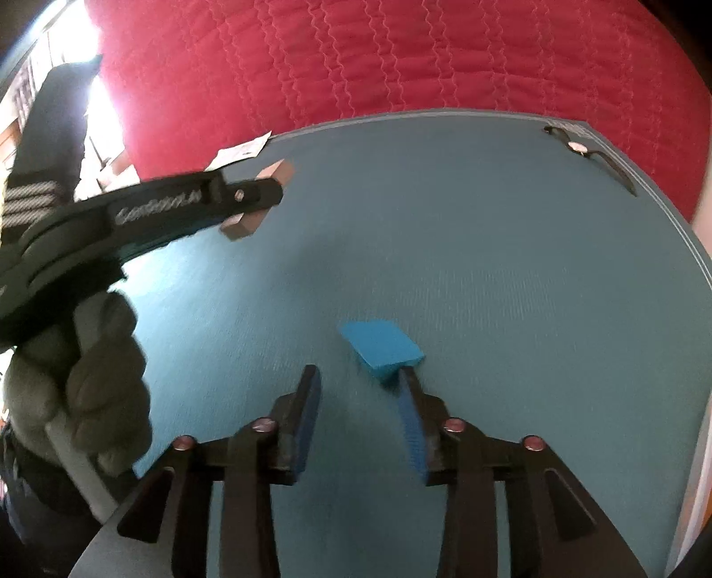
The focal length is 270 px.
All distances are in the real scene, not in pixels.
distance between point column 381, row 527 and point column 165, row 341	193 mm
sensor-to-point column 291, row 214 distance	238 mm
measured distance point column 341, row 145 to point column 291, row 214	168 mm
farther of point column 341, row 145 and point column 554, row 236	point column 341, row 145
point column 502, row 310 camera depth	131 mm
which nearer point column 165, row 341 or point column 381, row 527	point column 381, row 527
